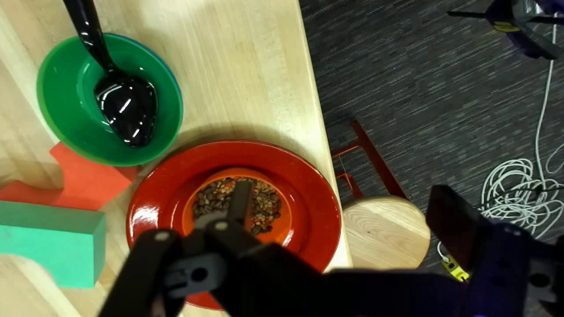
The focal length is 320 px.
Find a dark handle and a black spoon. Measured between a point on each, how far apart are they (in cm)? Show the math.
Dark handle: pixel (89, 16), depth ≈ 22.6 cm
Black spoon: pixel (124, 93), depth ≈ 28.8 cm
Gap across the image ≈ 4.2 cm
Depth gap = 28.8 − 22.6 = 6.2 cm
Total distance = √(gap across the image² + depth gap²) = √(4.2² + 6.2²) = 7.5 cm
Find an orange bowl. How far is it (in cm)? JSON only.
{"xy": [276, 236], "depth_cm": 40.5}
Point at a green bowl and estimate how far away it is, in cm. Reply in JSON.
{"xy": [71, 73], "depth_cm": 28.4}
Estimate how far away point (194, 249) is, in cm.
10.9
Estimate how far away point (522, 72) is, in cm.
146.2
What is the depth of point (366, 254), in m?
0.907
